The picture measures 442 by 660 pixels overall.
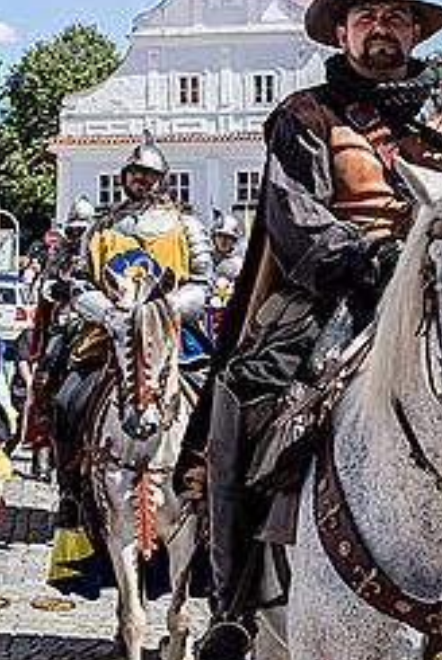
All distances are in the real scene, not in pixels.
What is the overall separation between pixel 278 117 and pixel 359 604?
1.43 metres

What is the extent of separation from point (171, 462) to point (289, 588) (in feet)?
12.3

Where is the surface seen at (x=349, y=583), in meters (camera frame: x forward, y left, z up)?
(3.96, -0.31, -0.62)

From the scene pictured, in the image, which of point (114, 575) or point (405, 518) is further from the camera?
point (114, 575)

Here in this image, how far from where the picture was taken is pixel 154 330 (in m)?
7.97

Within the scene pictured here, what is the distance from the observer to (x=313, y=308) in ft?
15.5

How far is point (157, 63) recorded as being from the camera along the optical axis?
53036 mm

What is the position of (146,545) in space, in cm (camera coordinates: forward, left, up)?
(801, 36, -105)

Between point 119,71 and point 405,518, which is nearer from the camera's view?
point 405,518

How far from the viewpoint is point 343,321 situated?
4567 millimetres

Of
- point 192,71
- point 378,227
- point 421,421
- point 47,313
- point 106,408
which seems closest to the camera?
point 421,421

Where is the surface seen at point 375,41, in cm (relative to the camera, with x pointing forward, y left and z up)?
(471, -45, 83)

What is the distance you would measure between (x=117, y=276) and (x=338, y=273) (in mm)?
4113

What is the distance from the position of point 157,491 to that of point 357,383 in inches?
159

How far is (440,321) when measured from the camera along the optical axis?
3484mm

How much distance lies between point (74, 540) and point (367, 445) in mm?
4967

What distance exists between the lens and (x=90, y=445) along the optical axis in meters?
8.26

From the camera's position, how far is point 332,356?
4.49 meters

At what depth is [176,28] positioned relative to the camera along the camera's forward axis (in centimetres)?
5301

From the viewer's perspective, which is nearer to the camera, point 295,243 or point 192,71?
point 295,243

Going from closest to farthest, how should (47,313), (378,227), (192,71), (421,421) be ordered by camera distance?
(421,421)
(378,227)
(47,313)
(192,71)

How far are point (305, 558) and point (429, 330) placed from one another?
2.82ft

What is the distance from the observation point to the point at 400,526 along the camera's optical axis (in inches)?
153
